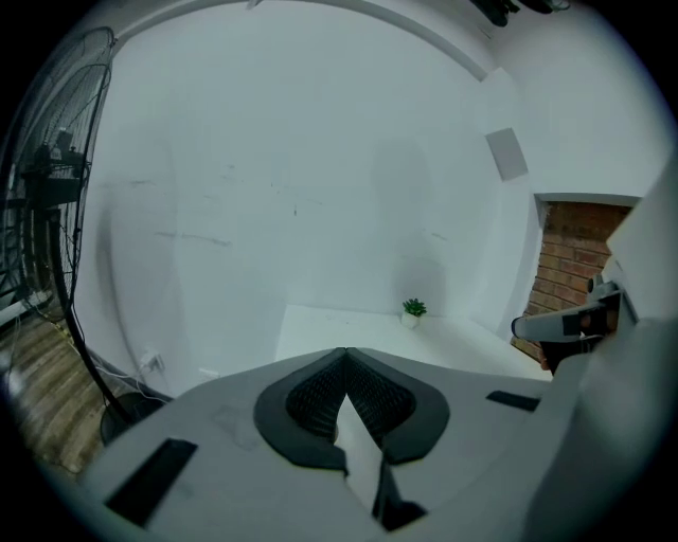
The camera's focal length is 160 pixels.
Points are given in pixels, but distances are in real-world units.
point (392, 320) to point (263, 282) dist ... 39.5 cm
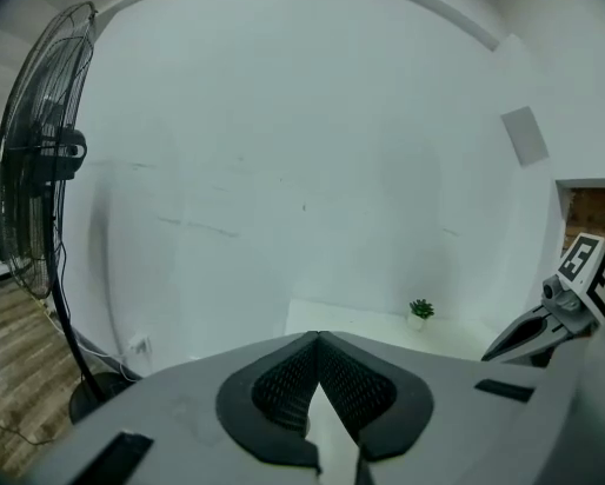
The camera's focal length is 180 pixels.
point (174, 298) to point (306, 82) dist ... 74.6 cm
